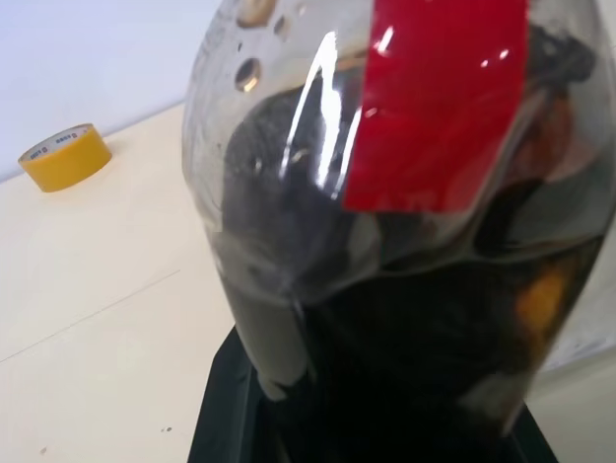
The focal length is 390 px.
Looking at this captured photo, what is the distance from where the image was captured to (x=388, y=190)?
0.372 ft

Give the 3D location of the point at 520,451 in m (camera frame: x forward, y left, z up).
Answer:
(0.059, -0.033, -0.034)

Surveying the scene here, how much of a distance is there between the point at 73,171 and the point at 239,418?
1.470 feet

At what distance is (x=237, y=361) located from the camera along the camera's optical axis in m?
0.068

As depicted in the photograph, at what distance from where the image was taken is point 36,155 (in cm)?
45.2

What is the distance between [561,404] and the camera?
125mm

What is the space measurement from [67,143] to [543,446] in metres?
0.484

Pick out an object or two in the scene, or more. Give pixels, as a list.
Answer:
- wider red label (440, 94)
- drink (425, 351)

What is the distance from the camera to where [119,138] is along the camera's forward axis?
0.512m

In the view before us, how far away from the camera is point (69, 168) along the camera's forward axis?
41.8 centimetres

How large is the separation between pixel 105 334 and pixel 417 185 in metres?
0.192

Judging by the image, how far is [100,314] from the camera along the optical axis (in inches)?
9.16

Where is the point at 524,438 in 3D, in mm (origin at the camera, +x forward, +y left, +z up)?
(61, -34, -33)

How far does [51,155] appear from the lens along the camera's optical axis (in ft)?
1.345
